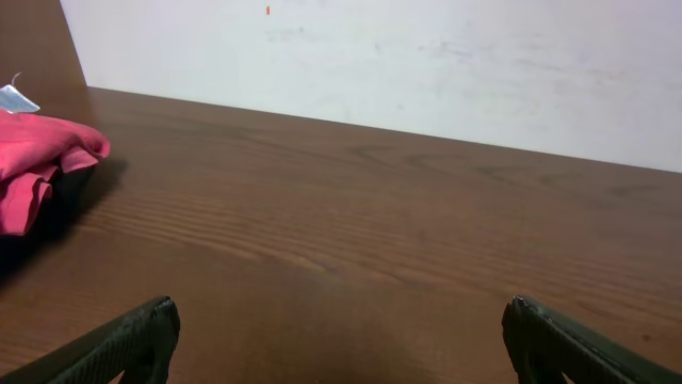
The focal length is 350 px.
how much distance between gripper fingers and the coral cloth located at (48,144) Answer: Approximately 355 millimeters.
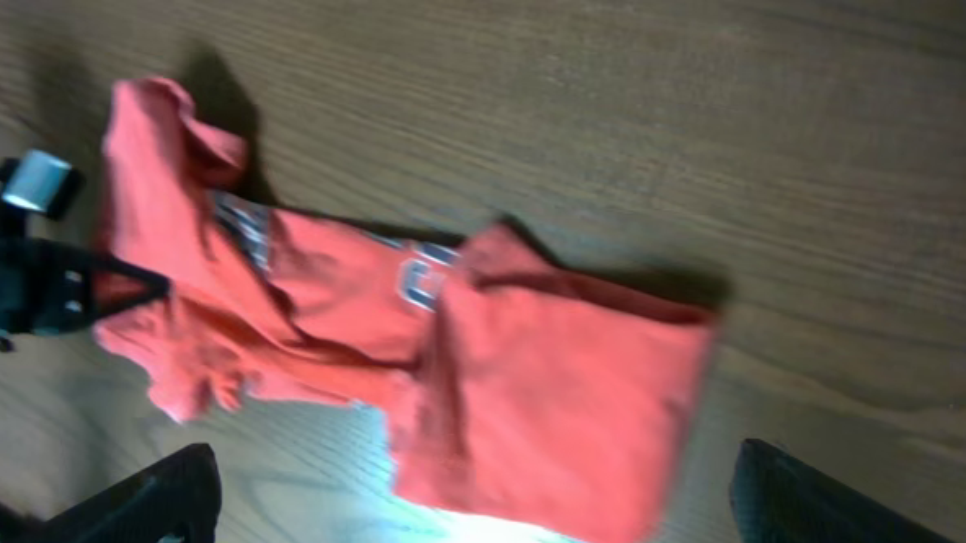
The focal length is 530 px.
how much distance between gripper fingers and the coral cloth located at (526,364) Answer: Approximately 240 millimeters.
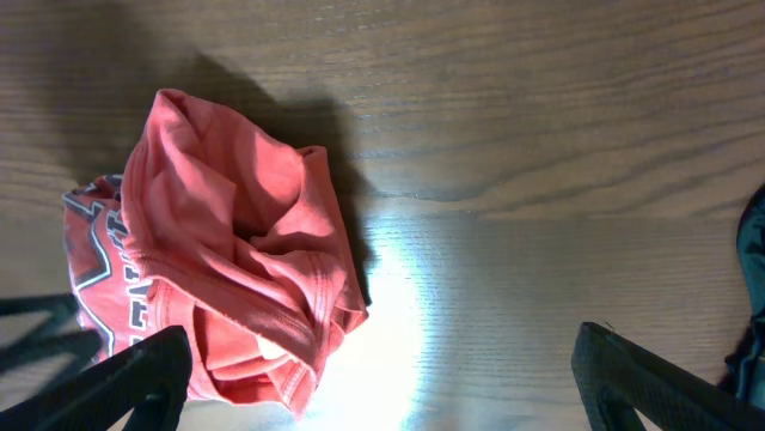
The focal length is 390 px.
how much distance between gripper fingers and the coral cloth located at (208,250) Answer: Approximately 176 millimeters.
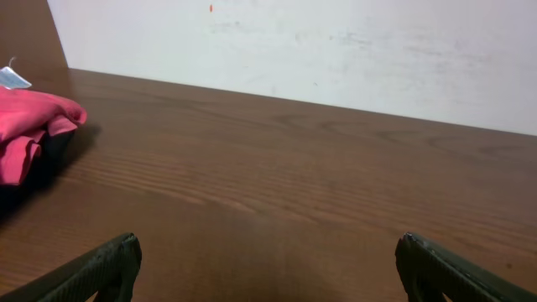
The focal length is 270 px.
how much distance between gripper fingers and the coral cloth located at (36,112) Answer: Approximately 354 millimeters.
